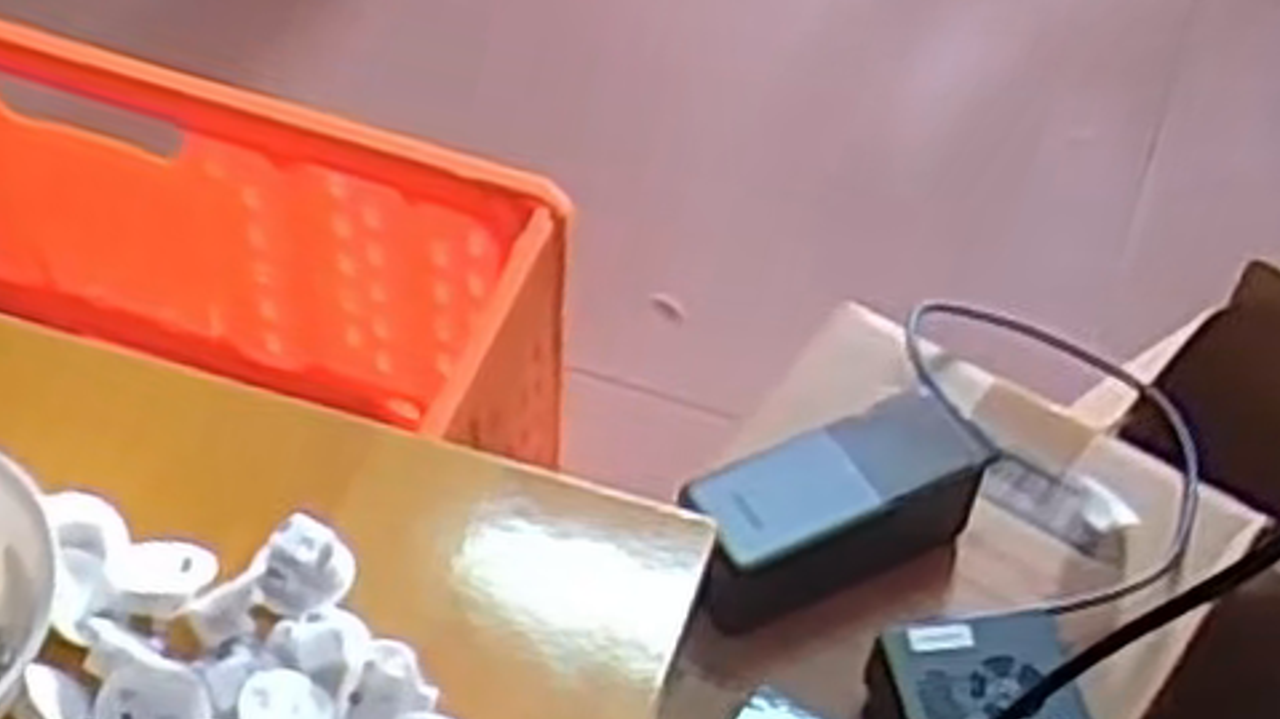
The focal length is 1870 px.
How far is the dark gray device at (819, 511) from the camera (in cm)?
84.1
